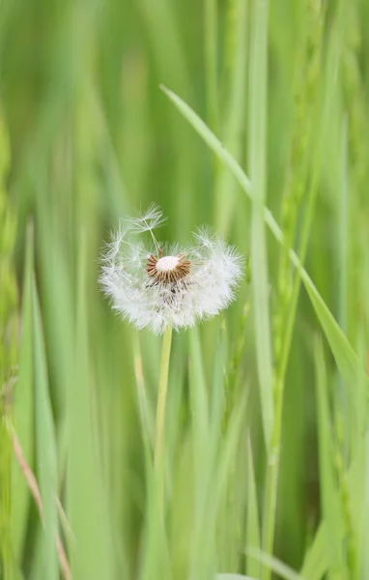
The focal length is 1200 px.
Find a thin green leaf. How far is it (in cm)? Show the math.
Position in the image: (23, 410)
Edges: (17, 561), (29, 227)
Span in pixels = sqrt((29 - 17)^2 + (561 - 227)^2) = 334 px
True span: about 10.5 cm
Depth = focal length * true span / span in pixels = 1200 * 10.5 / 334 = 37.7 cm
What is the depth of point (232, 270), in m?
0.374
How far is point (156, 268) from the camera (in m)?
0.354
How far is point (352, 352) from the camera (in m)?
0.352
